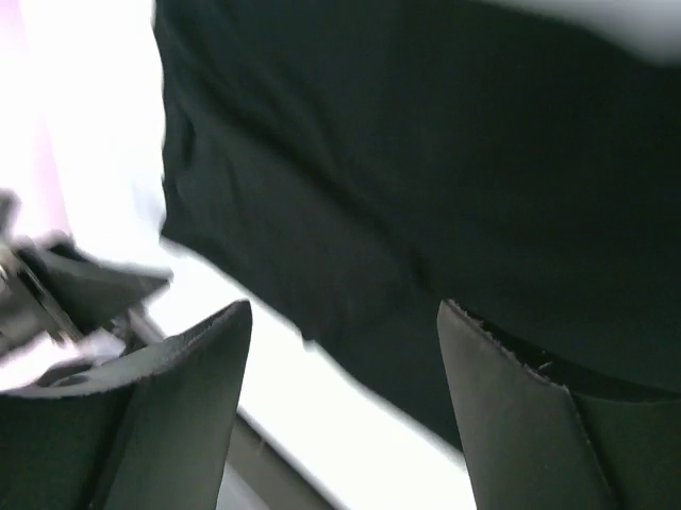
nearer the camera, pixel (x=178, y=65) or pixel (x=350, y=225) ... pixel (x=350, y=225)
depth offset pixel (x=168, y=240) relative to pixel (x=588, y=315) (centimeters) ... 24.6
camera depth of pixel (x=153, y=247) (centimeters) ... 49.4
d(pixel (x=520, y=41), pixel (x=153, y=247)) (centimeters) ... 44.4
camera depth of pixel (x=520, y=41) (centimeters) ... 18.5
